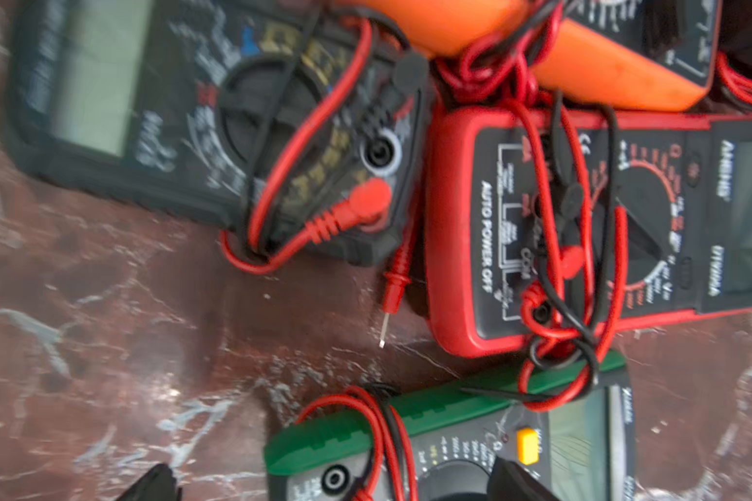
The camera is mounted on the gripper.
[INFO] wrist cam up-down from the tool axis to the orange-cased multimeter at pixel 631,57: Up by 0.106 metres
[INFO] the black green-edged multimeter at pixel 573,447 distance (gripper tips): 0.123 metres
[INFO] required lateral move for the red-framed multimeter at pixel 706,175: Right
[INFO] the orange-cased multimeter at pixel 631,57 side-to-side offset from the gripper axis: Right by 0.114 metres
[INFO] gripper approach offset of the orange-cased multimeter at pixel 631,57: 0.087 metres
[INFO] distance from camera to the red-framed multimeter at pixel 706,175: 0.142 metres
[INFO] Image up/down needed from the gripper axis for the red-framed multimeter at pixel 706,175: Up
